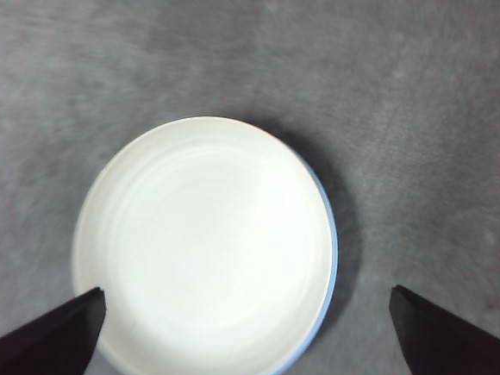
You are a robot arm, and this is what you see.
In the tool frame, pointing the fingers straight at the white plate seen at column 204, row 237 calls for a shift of 0.034 metres left and 0.060 metres down.
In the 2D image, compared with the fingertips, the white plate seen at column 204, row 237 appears higher.
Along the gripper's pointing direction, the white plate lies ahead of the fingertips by 0.169 metres.
